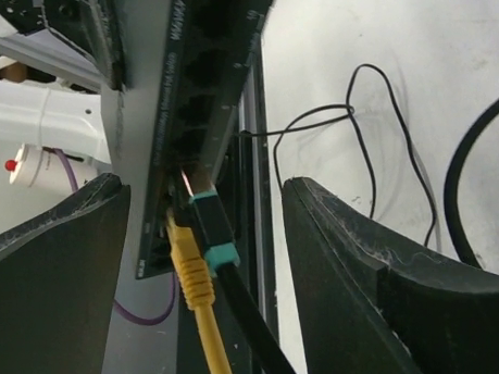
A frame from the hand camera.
Prompt: From the wrist camera view, how far is the yellow plug at pixel (188, 262) from the fingertips in cm? Leave out the unit.
Response: 2.9

